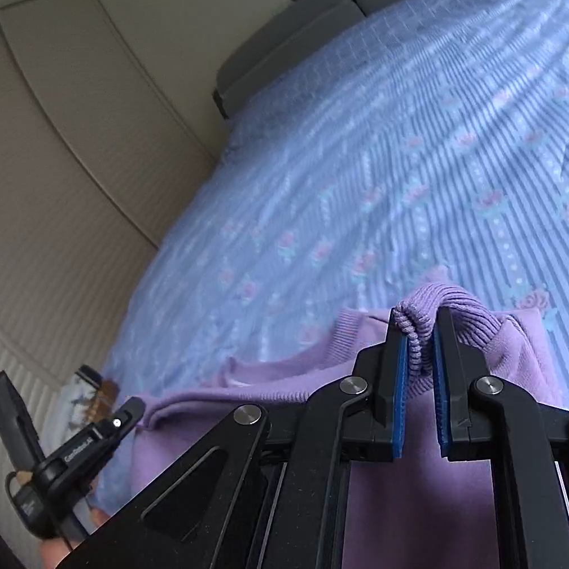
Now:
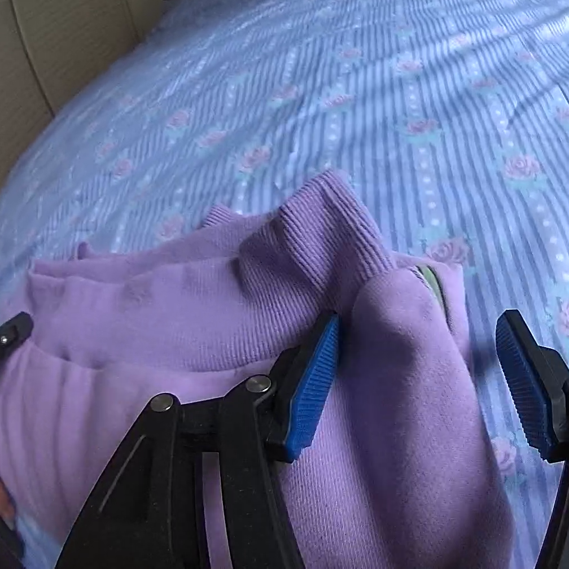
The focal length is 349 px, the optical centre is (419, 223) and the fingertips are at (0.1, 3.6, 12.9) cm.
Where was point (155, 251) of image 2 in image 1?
[301, 354]
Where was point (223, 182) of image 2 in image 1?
[344, 288]
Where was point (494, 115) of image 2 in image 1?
[548, 166]
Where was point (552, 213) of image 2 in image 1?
out of view
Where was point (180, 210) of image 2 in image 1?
[314, 318]
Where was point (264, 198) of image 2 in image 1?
[381, 294]
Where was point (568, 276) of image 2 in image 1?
out of view
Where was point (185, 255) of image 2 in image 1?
[325, 352]
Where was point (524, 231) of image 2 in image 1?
out of view
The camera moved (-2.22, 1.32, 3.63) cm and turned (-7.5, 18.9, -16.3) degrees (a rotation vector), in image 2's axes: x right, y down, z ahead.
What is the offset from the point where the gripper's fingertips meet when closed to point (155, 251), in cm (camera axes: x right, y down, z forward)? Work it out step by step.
Same point in image 1: (301, 354)
Lens distortion: too large to triangulate
Depth by eye: about 14.6 cm
Right of the camera: about -14.1 cm
Down from the camera: about 1.5 cm
Offset = (right, down, depth) - fingertips = (-14.1, 1.5, 14.6) - (0.1, 3.6, 12.9) = (-14.2, -2.1, 1.7) cm
Between the fingers? no
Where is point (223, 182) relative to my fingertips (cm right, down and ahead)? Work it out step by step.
Same point in image 1: (344, 288)
Lens distortion: too large to triangulate
Depth by eye: about 18.4 cm
Right of the camera: about -11.7 cm
Down from the camera: about -2.5 cm
Offset = (right, down, depth) - fingertips = (-11.7, -2.5, 18.4) - (0.1, 3.6, 12.9) = (-11.8, -6.1, 5.5) cm
Between the fingers? no
